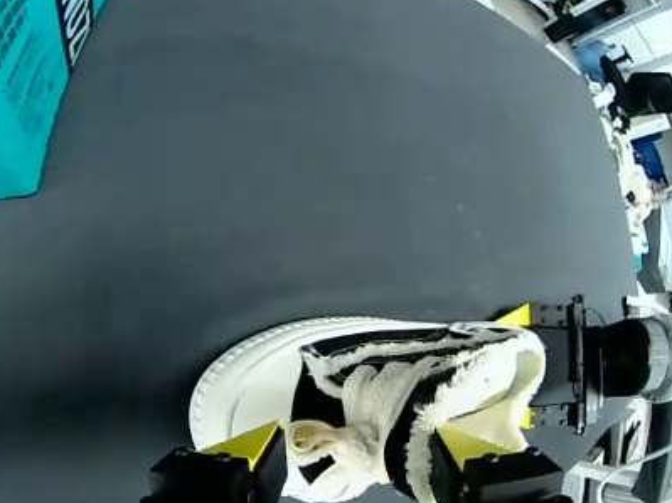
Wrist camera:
Operator: Would you say the spot at pixel column 165, row 158 sits under 0.3 m away from the camera?
Robot: Yes.
Operator: In this image, which is closer: the spot at pixel column 465, row 137 or the spot at pixel column 381, row 270?
Robot: The spot at pixel column 381, row 270 is closer.
Operator: What's the camera's distance to the spot at pixel column 580, row 110? (in m)
Robot: Looks like 0.508 m.
Operator: Along the viewing direction, how far away is the spot at pixel column 428, row 221? (in m)
Robot: Maybe 0.280 m.
